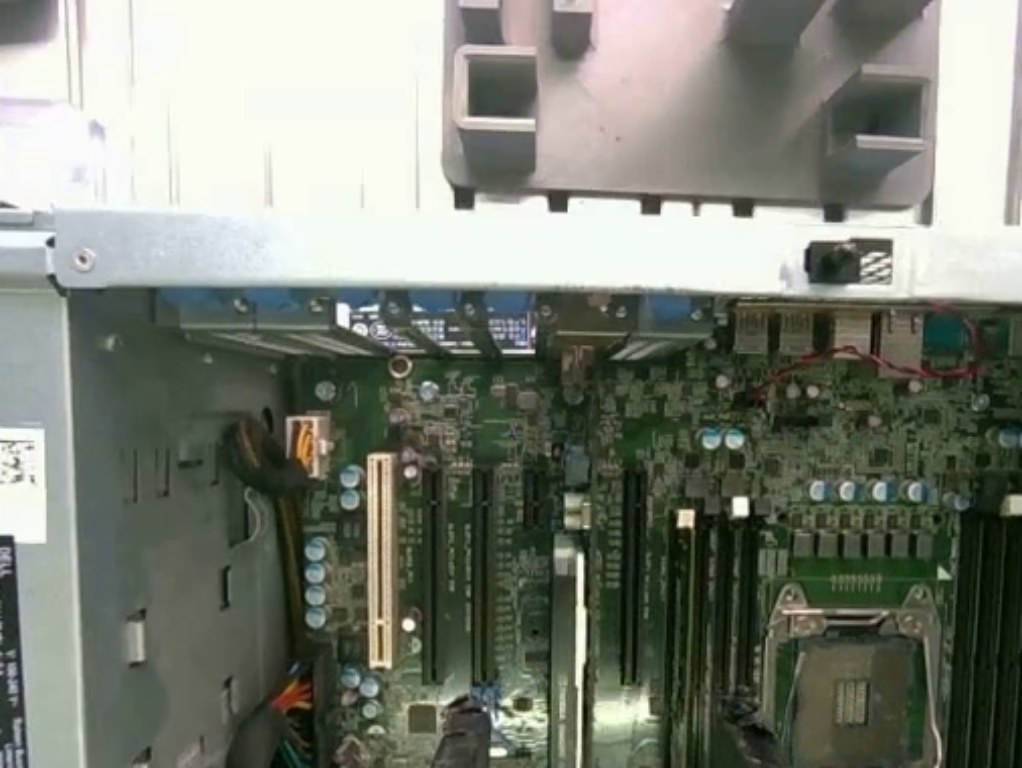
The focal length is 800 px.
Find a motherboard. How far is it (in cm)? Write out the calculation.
Pixel: (483, 530)
Endpoints: (336, 651), (959, 607)
Size in the image = sqrt((959 - 336)^2 + (651 - 607)^2) = 625 px
Real size: about 26.3 cm
Distance from the camera = focal length * real size / size in the image = 800 * 26.3 / 625 = 33.7 cm
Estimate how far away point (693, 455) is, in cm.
32.8
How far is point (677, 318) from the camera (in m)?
0.215
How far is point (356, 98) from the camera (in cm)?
33.5
